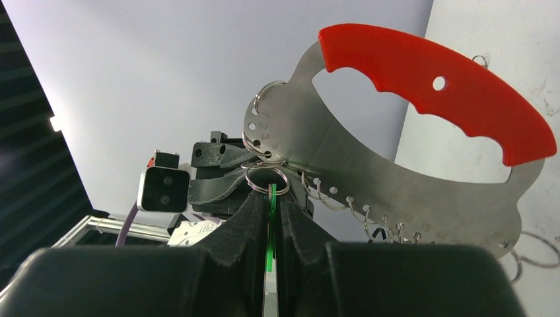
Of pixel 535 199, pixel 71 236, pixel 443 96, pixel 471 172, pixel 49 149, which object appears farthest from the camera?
pixel 49 149

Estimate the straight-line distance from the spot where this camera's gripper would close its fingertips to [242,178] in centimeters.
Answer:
5.5

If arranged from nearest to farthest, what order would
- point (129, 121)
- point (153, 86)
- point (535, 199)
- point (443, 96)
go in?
1. point (443, 96)
2. point (535, 199)
3. point (153, 86)
4. point (129, 121)

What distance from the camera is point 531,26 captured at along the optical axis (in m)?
0.234

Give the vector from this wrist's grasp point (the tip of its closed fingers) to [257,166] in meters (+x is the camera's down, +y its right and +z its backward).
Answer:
(-0.013, -0.009, -0.022)

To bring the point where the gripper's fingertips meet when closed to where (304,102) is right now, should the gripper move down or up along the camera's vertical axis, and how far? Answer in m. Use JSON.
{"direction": "up", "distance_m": 0.047}

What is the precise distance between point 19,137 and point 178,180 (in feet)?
7.469

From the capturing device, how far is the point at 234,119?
2.224 ft

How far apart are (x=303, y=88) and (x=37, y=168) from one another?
8.073ft

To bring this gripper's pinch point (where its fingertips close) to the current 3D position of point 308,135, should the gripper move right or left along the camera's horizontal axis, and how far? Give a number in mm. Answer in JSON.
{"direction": "right", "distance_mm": 19}

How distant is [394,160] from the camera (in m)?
0.656

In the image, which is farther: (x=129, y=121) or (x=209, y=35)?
(x=129, y=121)

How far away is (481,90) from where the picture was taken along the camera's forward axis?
12.6cm

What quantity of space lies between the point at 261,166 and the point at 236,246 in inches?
3.90

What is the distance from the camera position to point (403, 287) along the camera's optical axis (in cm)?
3.0

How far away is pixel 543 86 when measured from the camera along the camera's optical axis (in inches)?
8.40

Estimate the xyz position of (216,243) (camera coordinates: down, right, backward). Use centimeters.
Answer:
(2.2, -1.6, -7.5)

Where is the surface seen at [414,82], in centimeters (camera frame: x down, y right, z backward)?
(-3.5, 6.4, -13.3)

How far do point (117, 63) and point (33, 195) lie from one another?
1837 mm

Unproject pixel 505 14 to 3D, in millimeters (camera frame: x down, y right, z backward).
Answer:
(-137, 217, -270)

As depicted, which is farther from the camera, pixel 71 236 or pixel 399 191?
pixel 71 236

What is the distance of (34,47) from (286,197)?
2.877ft

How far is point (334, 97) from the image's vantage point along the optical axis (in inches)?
23.81

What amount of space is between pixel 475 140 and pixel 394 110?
307 millimetres

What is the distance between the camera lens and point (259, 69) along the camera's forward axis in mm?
607

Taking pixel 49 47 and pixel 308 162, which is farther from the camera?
pixel 49 47

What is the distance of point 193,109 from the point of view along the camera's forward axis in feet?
2.252
